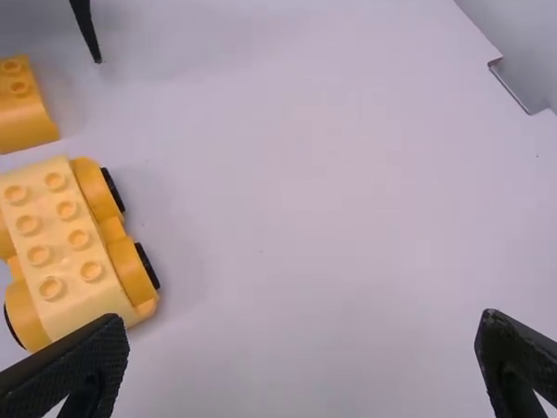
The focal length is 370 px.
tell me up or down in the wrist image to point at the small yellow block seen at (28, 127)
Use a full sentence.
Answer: The gripper, to aim squarely at the small yellow block seen at (28, 127), must move in the image up.
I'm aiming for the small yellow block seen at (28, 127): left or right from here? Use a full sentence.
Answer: The lateral correction needed for the small yellow block seen at (28, 127) is to the left.
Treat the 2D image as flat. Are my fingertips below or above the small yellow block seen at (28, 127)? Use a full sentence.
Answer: The fingertips appear below the small yellow block seen at (28, 127) in the 2D image.
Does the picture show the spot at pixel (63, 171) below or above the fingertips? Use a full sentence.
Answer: The spot at pixel (63, 171) appears above the fingertips in the picture.
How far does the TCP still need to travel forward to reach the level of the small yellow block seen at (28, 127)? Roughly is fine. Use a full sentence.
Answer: Looking down the gripper's axis, the fingertips are behind the small yellow block seen at (28, 127) by 0.13 m.
